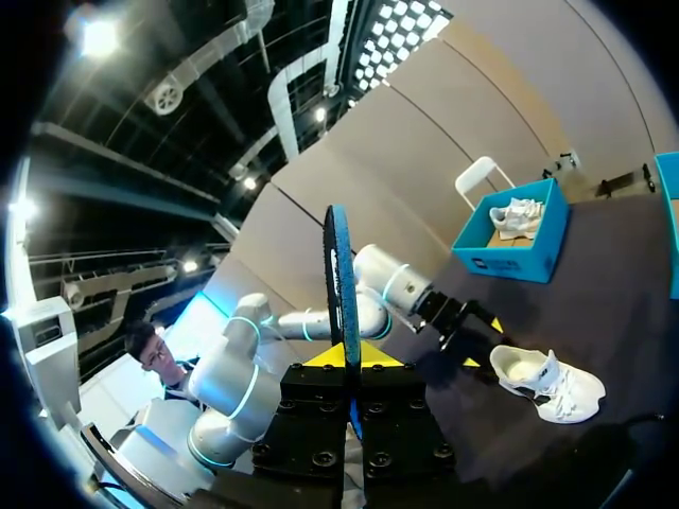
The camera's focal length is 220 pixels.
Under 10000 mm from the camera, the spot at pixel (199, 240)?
yes
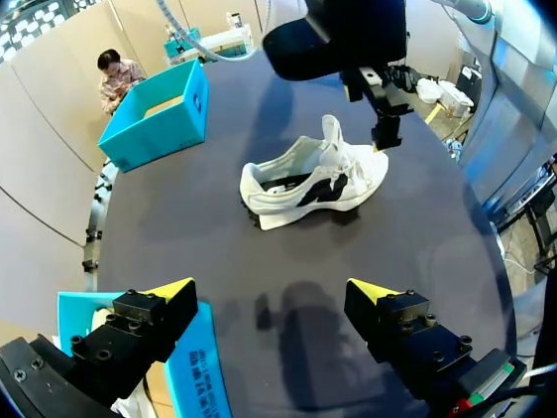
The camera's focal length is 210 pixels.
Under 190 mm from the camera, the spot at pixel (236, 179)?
no
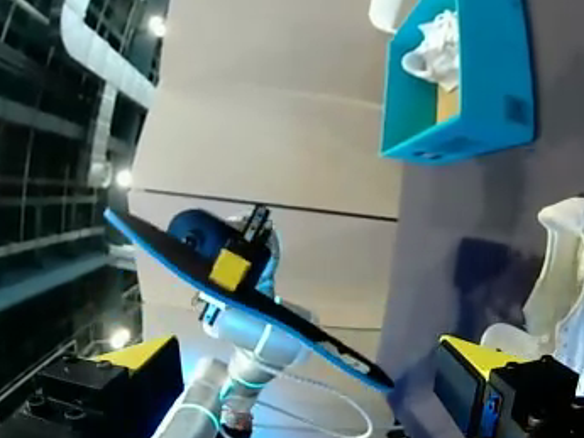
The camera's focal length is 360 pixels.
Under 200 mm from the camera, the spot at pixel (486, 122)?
no
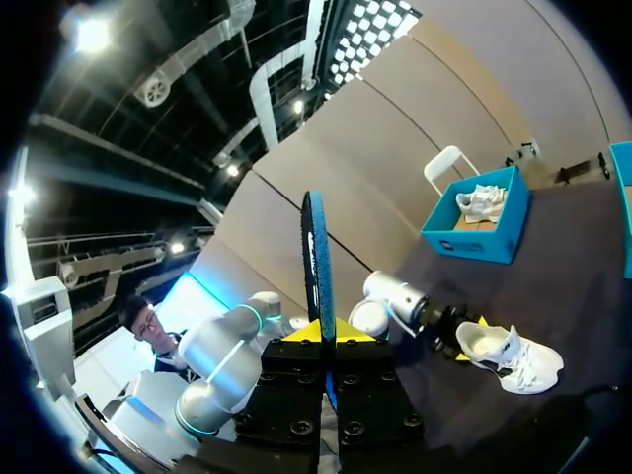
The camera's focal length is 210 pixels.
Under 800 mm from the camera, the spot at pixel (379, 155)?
no
